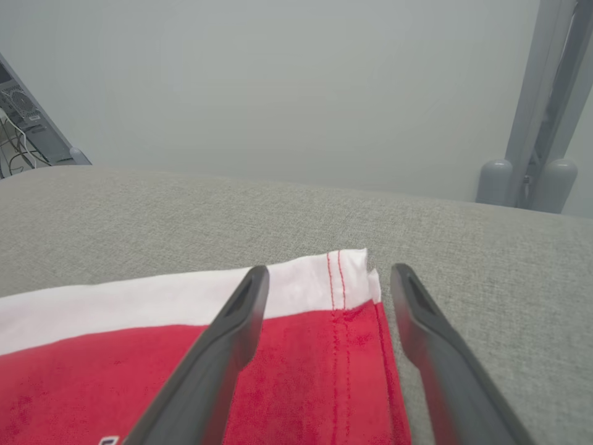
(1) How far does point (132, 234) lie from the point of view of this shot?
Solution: About 23.8 centimeters from the camera.
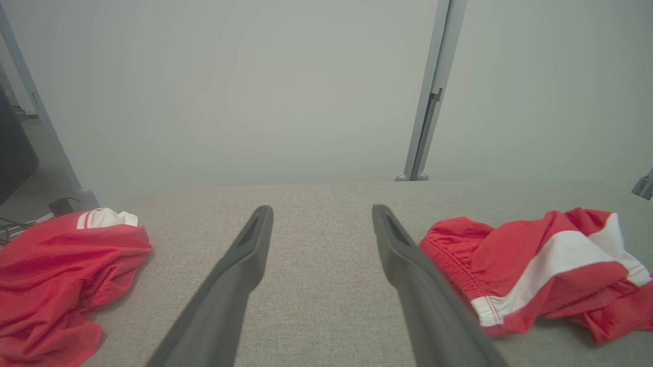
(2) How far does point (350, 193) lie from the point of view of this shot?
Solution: About 45.1 centimeters from the camera.
